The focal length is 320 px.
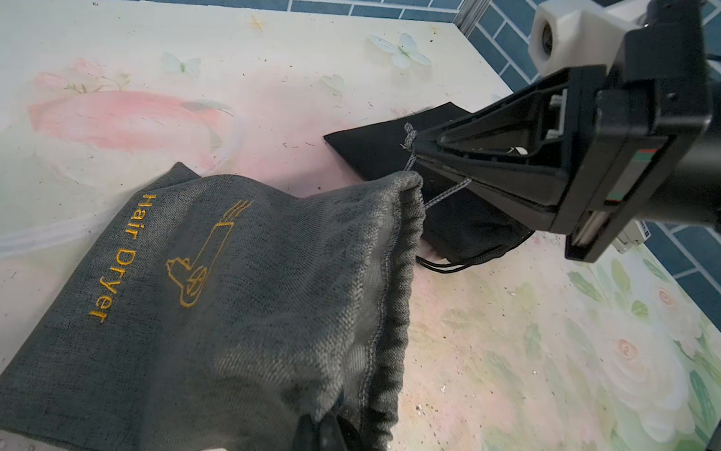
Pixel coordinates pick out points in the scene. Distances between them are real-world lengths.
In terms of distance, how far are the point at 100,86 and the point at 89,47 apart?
55mm

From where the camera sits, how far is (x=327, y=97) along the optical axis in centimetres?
41.9

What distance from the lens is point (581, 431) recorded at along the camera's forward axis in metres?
0.33

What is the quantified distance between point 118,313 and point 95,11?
337mm

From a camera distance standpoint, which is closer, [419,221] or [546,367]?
[419,221]

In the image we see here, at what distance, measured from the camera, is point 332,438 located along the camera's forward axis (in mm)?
74

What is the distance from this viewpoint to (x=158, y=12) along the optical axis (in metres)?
0.37

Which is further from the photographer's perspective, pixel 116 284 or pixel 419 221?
pixel 116 284

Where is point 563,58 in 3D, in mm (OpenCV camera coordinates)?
(111, -87, 199)

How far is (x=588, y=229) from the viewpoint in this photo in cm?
17.5

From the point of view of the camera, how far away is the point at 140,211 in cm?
23.2

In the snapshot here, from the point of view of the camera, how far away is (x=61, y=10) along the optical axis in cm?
30.7

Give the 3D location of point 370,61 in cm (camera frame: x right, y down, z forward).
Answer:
(1.1, -23.6, 50.7)

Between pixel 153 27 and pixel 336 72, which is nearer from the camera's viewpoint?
pixel 153 27

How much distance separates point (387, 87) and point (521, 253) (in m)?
0.28

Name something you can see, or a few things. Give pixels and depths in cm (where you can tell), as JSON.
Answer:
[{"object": "grey braided drawstring", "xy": [455, 189]}, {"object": "flat black pouch", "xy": [369, 146], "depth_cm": 38.5}, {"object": "grey woven drawstring pouch", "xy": [216, 303]}]

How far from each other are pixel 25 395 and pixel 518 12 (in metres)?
0.86

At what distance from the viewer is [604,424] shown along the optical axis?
0.35 metres
